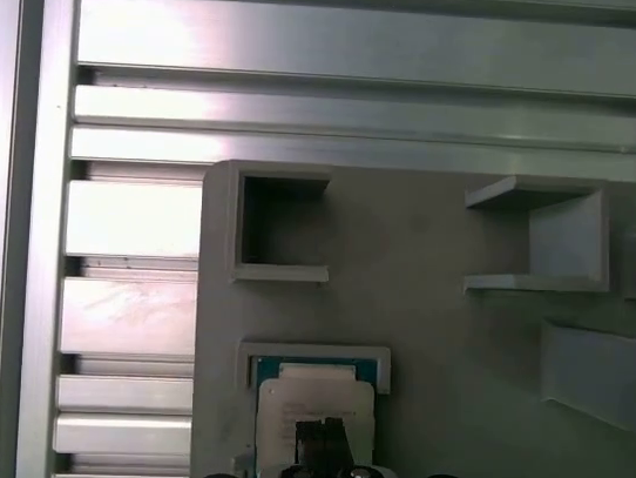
### Tell me the distance from the viewpoint to the spot at pixel 127,222.
1: 294 millimetres
2: 189 millimetres
2

### What's the depth to the spot at pixel 420,246?
1: 193 millimetres
2: 91 millimetres
1

### distance from camera to the spot at pixel 229,17?
1: 199 millimetres
2: 373 millimetres
3: 699 millimetres
1

### The spot at pixel 127,222 from the spot at pixel 364,153, distance?
1: 412 millimetres
2: 164 millimetres
3: 103 millimetres
4: 260 millimetres
3

### Depth reading at the spot at pixel 364,153?
1: 133 millimetres
2: 88 millimetres
3: 201 millimetres
4: 304 millimetres
3

### How far is the spot at pixel 295,22 from where the picture was taken?
1: 435 millimetres
2: 137 millimetres
3: 296 millimetres
4: 202 millimetres
4

### I want to know how far the spot at pixel 38,134 is from the camera.
1: 187 millimetres
2: 107 millimetres
1

